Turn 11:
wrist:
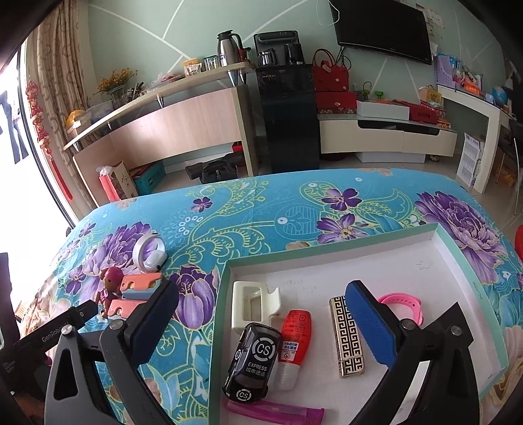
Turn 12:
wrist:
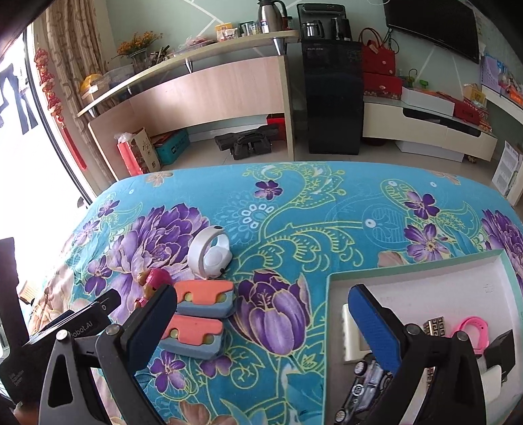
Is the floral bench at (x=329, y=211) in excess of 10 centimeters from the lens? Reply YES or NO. YES
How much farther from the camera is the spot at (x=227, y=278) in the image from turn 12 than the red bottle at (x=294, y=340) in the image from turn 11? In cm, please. 7.8
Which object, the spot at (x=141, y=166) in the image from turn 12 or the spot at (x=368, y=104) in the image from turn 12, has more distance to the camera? spot at (x=141, y=166) in the image from turn 12
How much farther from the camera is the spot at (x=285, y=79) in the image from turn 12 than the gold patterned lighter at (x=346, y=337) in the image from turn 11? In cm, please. 57.5
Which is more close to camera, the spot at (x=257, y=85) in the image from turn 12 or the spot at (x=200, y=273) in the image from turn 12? spot at (x=200, y=273) in the image from turn 12
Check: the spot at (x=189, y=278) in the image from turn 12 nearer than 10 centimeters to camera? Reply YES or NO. NO
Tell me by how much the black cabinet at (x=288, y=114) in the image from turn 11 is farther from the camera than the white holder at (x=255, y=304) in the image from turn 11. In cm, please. 87.4
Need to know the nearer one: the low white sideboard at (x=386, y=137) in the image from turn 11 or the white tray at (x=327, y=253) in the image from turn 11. white tray
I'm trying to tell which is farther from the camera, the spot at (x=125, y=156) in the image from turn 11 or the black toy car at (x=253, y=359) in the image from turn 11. spot at (x=125, y=156) in the image from turn 11
